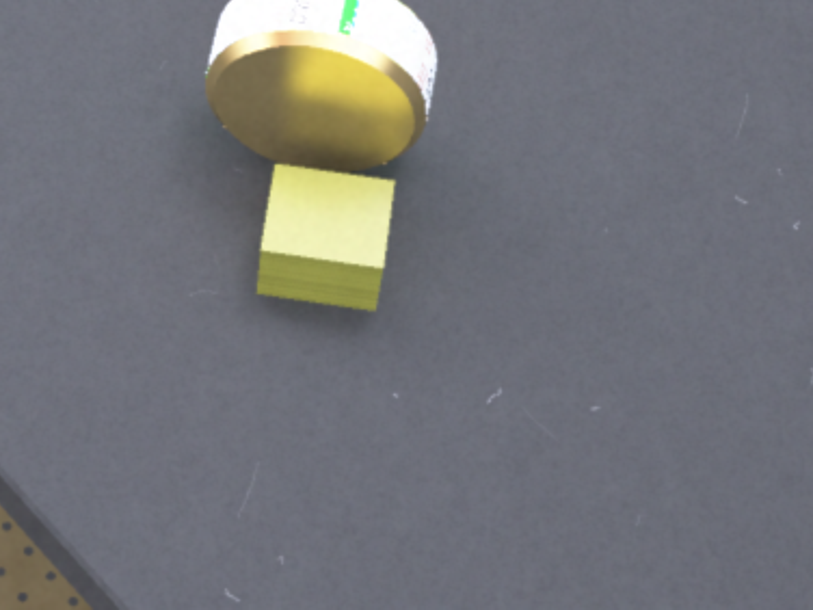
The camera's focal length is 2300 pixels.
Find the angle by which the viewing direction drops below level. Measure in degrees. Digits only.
57
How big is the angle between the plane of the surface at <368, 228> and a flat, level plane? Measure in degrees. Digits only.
0
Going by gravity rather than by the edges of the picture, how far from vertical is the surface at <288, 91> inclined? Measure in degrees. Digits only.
0
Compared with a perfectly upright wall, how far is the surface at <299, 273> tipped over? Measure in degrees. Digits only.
0
